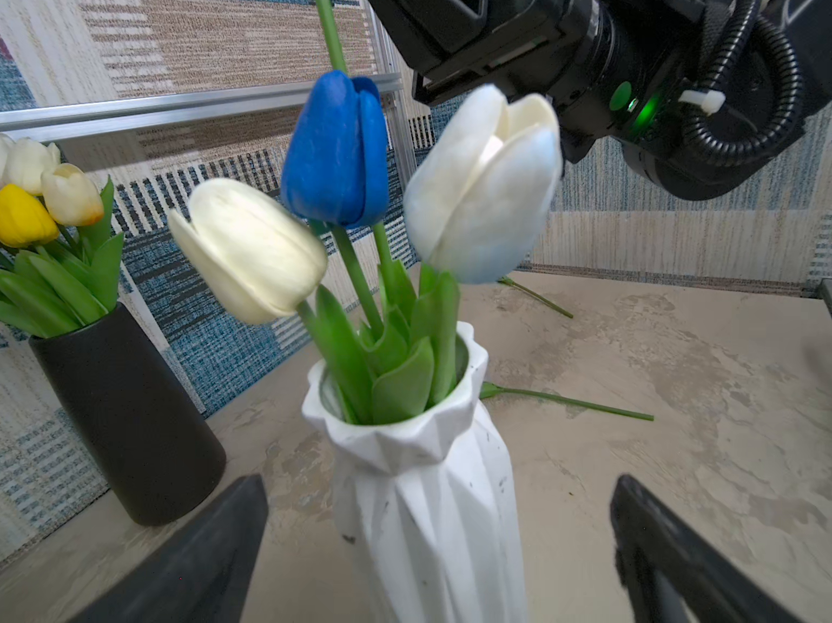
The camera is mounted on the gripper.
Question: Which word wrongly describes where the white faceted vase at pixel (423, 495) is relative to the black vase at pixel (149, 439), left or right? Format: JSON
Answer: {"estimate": "left"}

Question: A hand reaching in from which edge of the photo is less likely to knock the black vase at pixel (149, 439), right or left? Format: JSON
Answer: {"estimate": "right"}

